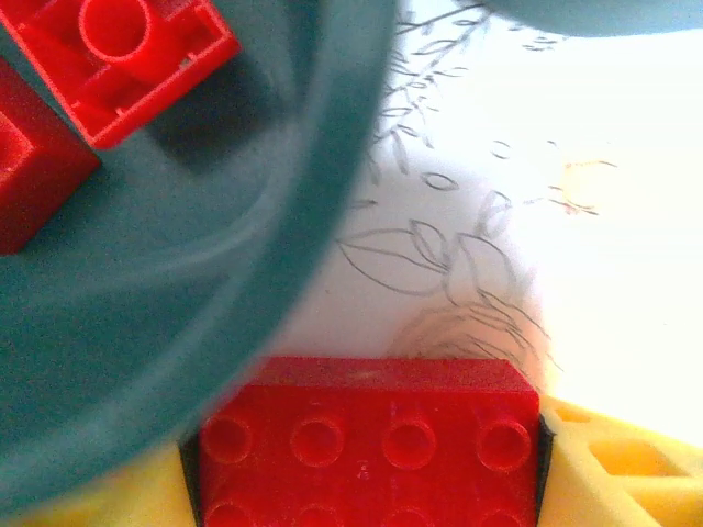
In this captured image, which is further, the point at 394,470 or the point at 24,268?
the point at 24,268

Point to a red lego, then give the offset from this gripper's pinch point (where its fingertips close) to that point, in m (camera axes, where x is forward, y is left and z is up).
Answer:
[368, 423], offset (-0.015, -0.001, 0.005)

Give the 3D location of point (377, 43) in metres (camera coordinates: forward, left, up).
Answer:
(0.095, -0.005, 0.049)

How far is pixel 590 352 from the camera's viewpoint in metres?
0.098

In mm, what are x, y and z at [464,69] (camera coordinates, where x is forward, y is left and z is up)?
(95, -24, 43)

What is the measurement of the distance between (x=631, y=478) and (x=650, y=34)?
89 mm

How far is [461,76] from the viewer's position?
0.095 metres

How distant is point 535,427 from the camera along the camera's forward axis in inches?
3.10

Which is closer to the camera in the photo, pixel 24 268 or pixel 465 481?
pixel 465 481

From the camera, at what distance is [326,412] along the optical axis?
7.9 cm

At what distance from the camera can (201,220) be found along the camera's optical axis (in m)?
0.097

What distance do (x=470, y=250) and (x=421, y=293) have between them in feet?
0.049

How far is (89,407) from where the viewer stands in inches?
3.89

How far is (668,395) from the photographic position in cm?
9.8

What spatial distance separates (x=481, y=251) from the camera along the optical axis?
0.321 feet

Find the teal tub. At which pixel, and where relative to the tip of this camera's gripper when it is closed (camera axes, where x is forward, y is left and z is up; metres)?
(165, 329), offset (0.005, 0.046, 0.019)

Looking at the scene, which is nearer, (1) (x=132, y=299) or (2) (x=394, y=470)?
(2) (x=394, y=470)

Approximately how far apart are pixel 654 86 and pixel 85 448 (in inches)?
5.22

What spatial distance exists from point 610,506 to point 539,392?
3.9cm
